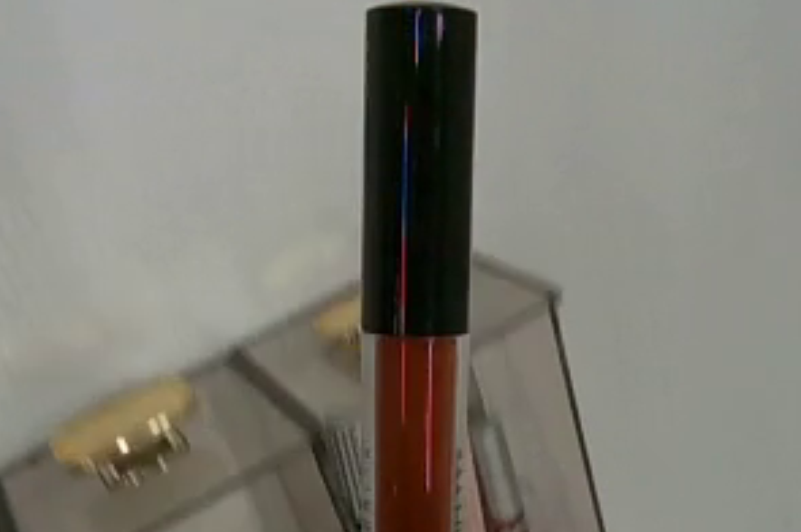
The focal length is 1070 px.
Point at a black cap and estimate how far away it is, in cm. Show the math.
Position in the image: (422, 50)
Edge pixels: (414, 335), (422, 4)
Apparent size = sqrt((422 - 414)^2 + (335 - 4)^2) = 331 px
Real size: about 3.6 cm
Distance = focal length * real size / apparent size = 1070 * 3.6 / 331 = 11.6 cm
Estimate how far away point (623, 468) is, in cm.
42.8
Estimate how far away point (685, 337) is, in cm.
41.9
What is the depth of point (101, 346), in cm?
30.5
